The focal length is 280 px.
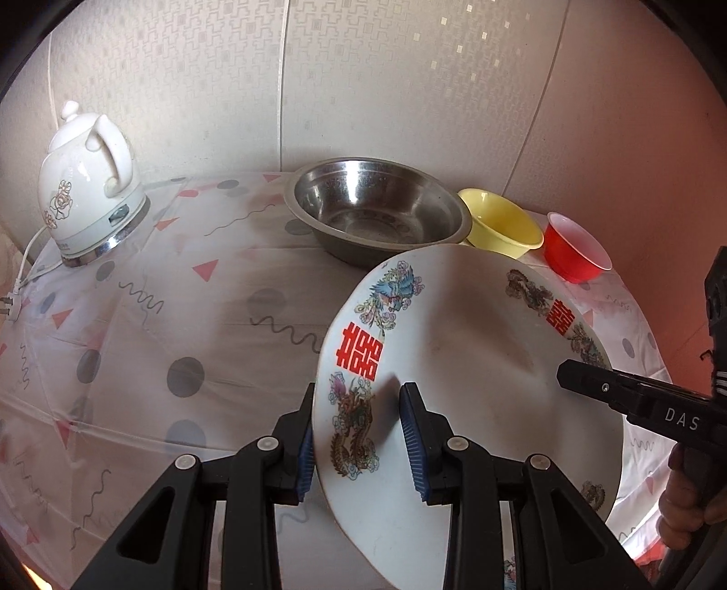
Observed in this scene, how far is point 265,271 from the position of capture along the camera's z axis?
0.754ft

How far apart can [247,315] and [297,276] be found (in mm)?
56

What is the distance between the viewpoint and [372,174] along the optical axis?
29.1 centimetres

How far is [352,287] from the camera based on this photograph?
0.232 metres

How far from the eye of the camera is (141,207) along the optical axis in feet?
0.849

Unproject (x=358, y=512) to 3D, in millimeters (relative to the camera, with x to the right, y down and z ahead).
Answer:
(-1, 70, 82)

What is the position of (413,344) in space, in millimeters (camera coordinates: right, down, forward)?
(26, 14, 140)

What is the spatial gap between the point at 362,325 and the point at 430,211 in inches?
8.46

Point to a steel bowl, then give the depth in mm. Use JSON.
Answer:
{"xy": [377, 204], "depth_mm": 306}

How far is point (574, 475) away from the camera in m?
0.115

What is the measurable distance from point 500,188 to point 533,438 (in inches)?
17.83

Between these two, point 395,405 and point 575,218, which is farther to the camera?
point 575,218

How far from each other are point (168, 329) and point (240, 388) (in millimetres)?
82

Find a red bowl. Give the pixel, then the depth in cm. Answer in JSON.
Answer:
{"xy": [575, 250], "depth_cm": 25.3}

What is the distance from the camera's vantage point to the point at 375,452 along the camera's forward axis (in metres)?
0.102

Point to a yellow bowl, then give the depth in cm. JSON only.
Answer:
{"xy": [500, 225], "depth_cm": 32.9}

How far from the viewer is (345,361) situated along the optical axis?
0.108 meters

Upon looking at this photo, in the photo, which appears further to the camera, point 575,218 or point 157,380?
point 575,218

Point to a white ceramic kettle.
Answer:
[87, 182]

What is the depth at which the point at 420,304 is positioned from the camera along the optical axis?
0.146 meters

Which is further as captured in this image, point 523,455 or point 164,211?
point 164,211
